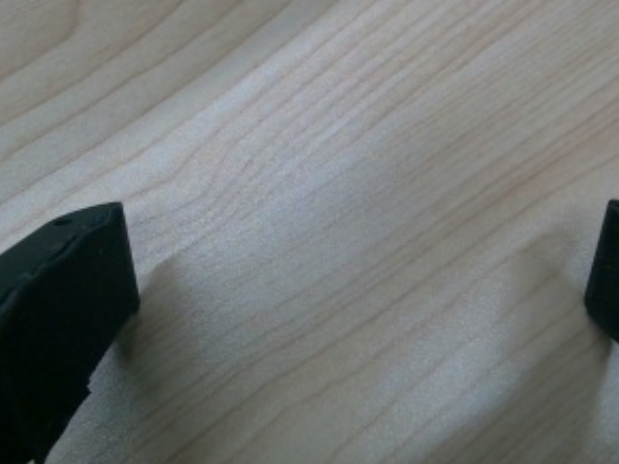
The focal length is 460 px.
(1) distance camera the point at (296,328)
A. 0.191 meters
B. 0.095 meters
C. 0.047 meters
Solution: B.
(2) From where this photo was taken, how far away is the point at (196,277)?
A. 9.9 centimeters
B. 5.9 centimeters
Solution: A.
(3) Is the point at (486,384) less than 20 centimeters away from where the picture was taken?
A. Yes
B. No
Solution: A.
